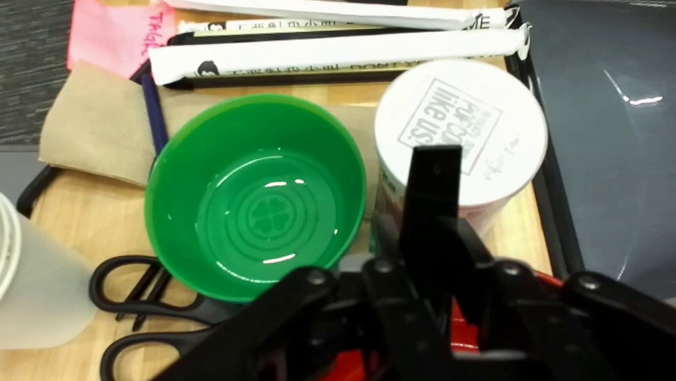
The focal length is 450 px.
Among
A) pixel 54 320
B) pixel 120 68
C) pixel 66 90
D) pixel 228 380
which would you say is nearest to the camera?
pixel 228 380

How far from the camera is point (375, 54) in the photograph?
0.306m

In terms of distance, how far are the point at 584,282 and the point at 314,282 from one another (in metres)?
0.071

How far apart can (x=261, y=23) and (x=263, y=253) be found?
0.578 ft

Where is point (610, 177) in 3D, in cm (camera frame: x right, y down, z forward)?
(16.9, -0.8, 28.0)

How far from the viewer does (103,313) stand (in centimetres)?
28.0

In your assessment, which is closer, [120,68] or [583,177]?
[583,177]

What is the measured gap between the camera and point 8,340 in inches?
8.87

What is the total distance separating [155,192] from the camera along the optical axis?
251 mm

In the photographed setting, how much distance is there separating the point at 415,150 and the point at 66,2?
196.9 centimetres

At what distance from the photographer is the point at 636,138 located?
0.944ft

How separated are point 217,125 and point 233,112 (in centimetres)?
1.2

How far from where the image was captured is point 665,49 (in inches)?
12.30

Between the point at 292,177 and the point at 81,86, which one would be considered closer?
the point at 292,177

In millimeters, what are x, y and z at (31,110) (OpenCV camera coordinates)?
(-1012, -264, 1509)

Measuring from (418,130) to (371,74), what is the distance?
0.392 feet

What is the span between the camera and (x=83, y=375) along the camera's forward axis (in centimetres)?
26.6

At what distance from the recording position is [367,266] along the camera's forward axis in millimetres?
127

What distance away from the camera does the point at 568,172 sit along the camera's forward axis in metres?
0.285

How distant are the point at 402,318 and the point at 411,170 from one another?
0.224 ft

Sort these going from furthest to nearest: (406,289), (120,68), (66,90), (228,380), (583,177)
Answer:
1. (120,68)
2. (66,90)
3. (583,177)
4. (406,289)
5. (228,380)

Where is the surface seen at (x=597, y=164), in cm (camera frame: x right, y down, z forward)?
(16.4, -1.6, 28.4)

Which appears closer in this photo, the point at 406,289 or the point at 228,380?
the point at 228,380
